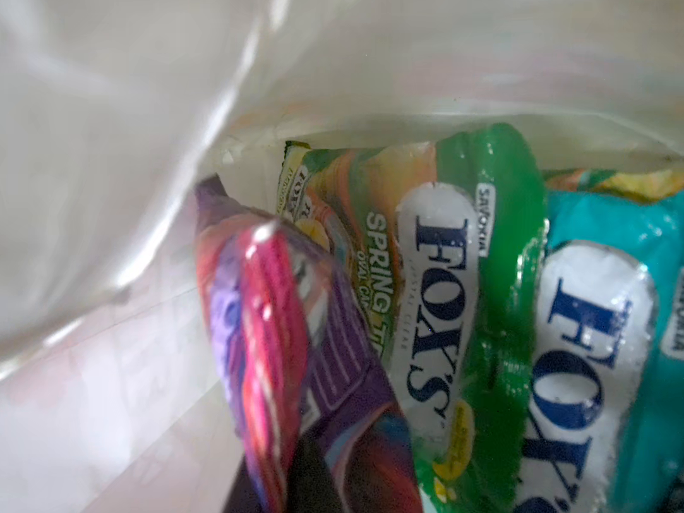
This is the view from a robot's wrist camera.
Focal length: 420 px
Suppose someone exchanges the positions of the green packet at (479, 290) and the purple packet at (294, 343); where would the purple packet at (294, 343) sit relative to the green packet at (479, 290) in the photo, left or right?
right

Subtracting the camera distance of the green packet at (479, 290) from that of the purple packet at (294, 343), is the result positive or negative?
negative

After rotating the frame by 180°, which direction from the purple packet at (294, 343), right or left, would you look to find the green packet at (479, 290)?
left

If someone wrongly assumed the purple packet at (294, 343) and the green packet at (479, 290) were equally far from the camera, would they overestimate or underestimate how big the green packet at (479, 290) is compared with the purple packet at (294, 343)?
underestimate

